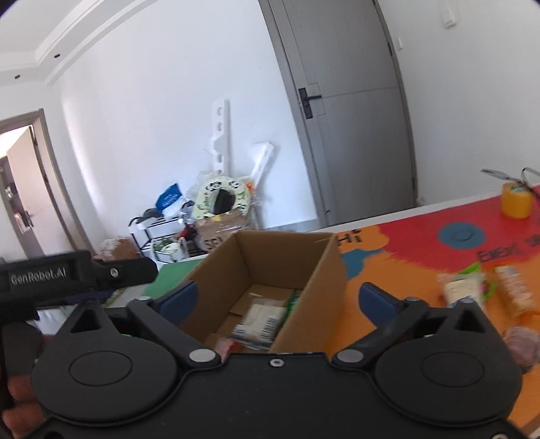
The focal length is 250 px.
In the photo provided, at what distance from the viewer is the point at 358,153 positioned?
5.905 ft

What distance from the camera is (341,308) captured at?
320 mm

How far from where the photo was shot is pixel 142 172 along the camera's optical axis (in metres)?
1.998

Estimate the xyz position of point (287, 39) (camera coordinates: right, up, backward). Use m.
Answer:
(0.071, 1.326, -1.478)

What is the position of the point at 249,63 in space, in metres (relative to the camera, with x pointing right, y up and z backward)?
(-0.202, 1.168, -1.578)

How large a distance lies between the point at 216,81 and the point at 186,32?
0.531 meters

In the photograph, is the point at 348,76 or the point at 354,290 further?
the point at 348,76

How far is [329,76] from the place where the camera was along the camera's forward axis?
157.7 centimetres

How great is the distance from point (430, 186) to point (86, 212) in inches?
127.62

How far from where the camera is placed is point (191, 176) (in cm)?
198.2

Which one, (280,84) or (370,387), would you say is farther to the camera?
(280,84)

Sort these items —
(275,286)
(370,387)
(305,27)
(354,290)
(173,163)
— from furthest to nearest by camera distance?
(173,163)
(305,27)
(275,286)
(354,290)
(370,387)

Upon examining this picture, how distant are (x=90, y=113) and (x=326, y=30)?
2208 mm

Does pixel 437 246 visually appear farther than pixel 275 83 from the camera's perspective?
No

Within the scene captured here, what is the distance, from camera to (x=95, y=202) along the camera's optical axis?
85.60 inches

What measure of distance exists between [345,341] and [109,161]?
249.6cm

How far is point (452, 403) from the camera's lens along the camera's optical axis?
0.107 feet

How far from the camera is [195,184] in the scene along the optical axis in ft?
5.620

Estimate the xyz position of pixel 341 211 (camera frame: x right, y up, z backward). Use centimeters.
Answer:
(52.0, 9.1, -202.0)

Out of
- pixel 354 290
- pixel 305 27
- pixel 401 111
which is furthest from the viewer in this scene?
pixel 401 111

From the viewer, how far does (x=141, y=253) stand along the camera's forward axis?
217.2 centimetres

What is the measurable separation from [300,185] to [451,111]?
4.053 feet

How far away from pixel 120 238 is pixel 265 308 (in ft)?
8.257
